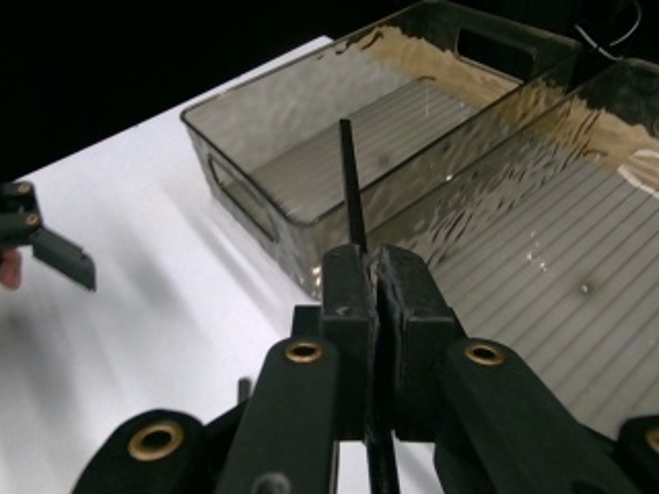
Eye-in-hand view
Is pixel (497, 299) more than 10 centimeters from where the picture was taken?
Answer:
yes
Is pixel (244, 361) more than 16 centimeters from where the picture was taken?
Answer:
yes
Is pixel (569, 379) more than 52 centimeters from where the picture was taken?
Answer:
no
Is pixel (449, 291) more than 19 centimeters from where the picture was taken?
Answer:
yes
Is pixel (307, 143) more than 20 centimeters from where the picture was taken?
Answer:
yes
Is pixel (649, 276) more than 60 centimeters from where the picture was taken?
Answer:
no
